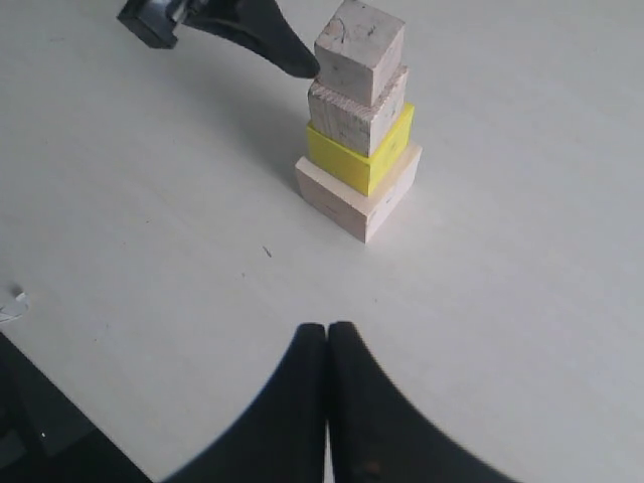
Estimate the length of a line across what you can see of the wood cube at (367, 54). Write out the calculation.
Physical size: about 5.2 cm
Endpoints: (322, 32), (395, 69)
Size in the image = sqrt((395 - 322)^2 + (69 - 32)^2) = 82 px
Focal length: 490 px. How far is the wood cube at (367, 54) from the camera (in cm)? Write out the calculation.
Distance from the camera = focal length * physical size / size in the image = 490 * 5.2 / 82 = 31.1 cm
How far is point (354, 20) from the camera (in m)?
0.295
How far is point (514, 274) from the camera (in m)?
0.466
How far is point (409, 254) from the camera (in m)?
0.482
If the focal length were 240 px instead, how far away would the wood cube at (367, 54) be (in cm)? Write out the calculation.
Distance from the camera = focal length * physical size / size in the image = 240 * 5.2 / 82 = 15.2 cm
